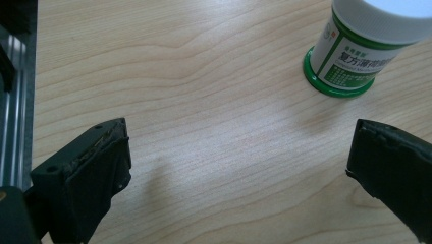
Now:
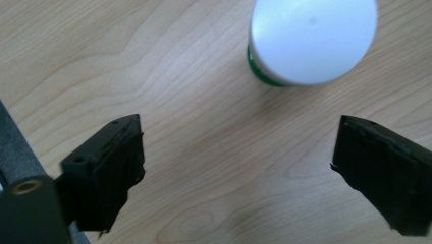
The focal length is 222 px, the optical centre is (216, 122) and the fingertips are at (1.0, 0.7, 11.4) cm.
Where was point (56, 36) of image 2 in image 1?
[124, 27]
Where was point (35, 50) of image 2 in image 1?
[98, 33]
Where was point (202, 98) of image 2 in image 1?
[252, 96]
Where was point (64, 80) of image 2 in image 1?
[112, 59]
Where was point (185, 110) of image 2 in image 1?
[232, 104]
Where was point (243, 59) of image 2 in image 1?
[299, 69]
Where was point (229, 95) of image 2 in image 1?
[282, 97]
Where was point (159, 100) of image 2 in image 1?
[205, 90]
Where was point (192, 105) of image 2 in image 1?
[240, 100]
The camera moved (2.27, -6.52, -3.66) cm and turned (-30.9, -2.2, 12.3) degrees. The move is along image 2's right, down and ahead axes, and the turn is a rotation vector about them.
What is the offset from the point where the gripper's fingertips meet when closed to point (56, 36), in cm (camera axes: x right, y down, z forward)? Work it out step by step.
Same point in image 1: (124, 27)
Lens distortion: small
Without the rotation = (124, 27) rotated by (30.9, 2.2, -12.3) degrees = (48, -136)
Disparity in y = -136 - 36 = -172 px
Pixels from centre = -136 - 122 = -258 px
Depth = (focal length * move down - pixels from centre * move ahead) / disparity = (222 * (-6.52) - (-258) * (-3.66)) / (-172) = (-1447.44 - 944.28) / (-172) = -2391.72 / (-172) = 13.9 cm
Right of the camera = (x - centre x) * depth / focal length = (56 - 216) * 13.9 / 222 = -10.0 cm
Down from the camera = (y - centre y) * depth / focal length = (36 - 122) * 13.9 / 222 = -5.4 cm
From the fingertips = (right, down, depth) - fingertips = (-10.0, -5.4, 13.9) - (1.0, 0.7, 11.4) = (-11.0, -6.1, 2.5) cm
If I closed now, would that point be between the fingertips? no
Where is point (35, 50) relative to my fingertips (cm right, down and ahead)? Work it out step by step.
Same point in image 1: (98, 33)
Lens distortion: small
Without the rotation = (98, 33) rotated by (30.9, 2.2, -12.3) degrees = (19, -113)
Disparity in y = -113 - 50 = -163 px
Pixels from centre = -113 - 122 = -235 px
Depth = (focal length * move down - pixels from centre * move ahead) / disparity = (222 * (-6.52) - (-235) * (-3.66)) / (-163) = (-1447.44 - 860.1) / (-163) = -2307.54 / (-163) = 14.2 cm
Right of the camera ≈ -11.7 cm
Down from the camera ≈ -4.7 cm
From the fingertips = (right, down, depth) - fingertips = (-11.7, -4.7, 14.2) - (1.0, 0.7, 11.4) = (-12.7, -5.4, 2.8) cm
If I closed now, would that point be between the fingertips? no
